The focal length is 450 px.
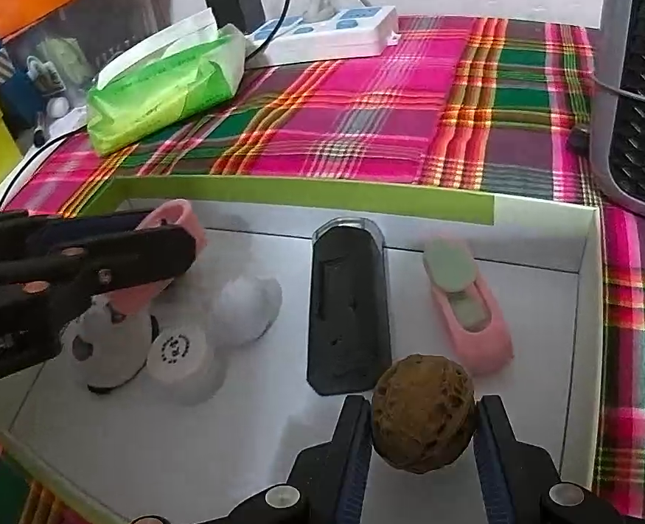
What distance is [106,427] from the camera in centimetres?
16.8

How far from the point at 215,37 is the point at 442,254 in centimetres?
28.7

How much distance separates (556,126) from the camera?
232 mm

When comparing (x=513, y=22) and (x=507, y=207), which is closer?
(x=507, y=207)

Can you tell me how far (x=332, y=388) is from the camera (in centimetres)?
14.7

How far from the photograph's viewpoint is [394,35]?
1.203ft

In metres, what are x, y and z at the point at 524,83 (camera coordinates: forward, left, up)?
(0.276, -0.134, 0.128)

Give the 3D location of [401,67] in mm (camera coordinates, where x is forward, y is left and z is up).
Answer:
(326, -55, 152)

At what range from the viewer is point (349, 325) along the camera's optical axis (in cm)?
14.7

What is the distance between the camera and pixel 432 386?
10.3 centimetres

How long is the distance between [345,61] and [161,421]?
0.311m

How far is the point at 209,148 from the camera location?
296 mm

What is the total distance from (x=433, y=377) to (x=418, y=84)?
0.826 ft

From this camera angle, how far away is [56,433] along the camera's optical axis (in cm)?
17.2

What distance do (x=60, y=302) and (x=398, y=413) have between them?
0.094 m

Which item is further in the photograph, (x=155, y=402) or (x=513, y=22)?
(x=513, y=22)

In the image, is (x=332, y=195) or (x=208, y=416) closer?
(x=208, y=416)

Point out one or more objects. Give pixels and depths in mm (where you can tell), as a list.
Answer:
- walnut (422, 424): 99 mm
- tray (582, 273)
